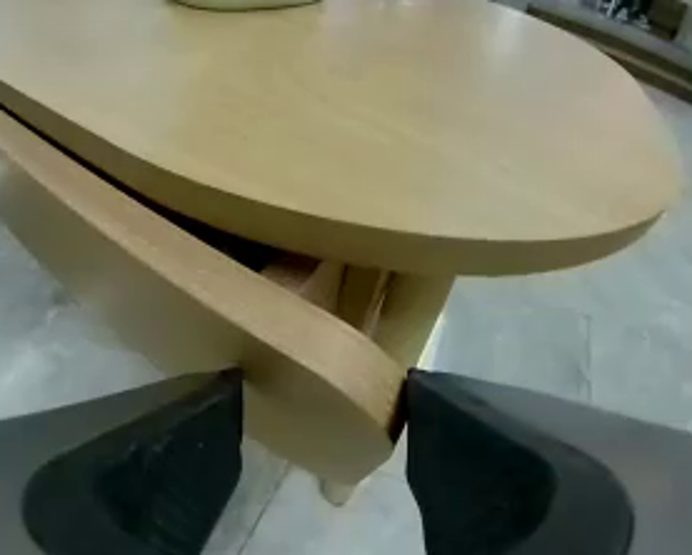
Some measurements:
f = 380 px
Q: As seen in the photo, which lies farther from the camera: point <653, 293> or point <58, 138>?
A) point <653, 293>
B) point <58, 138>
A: A) point <653, 293>
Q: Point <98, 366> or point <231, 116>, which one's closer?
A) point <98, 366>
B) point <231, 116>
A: B) point <231, 116>
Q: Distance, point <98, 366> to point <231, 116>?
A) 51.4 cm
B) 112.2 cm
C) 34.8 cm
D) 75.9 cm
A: A) 51.4 cm
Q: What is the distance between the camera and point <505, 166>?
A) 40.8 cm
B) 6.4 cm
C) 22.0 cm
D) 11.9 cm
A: D) 11.9 cm
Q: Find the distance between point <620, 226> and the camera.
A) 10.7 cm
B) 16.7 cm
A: A) 10.7 cm
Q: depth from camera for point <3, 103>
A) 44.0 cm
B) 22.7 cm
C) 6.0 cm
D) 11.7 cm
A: D) 11.7 cm
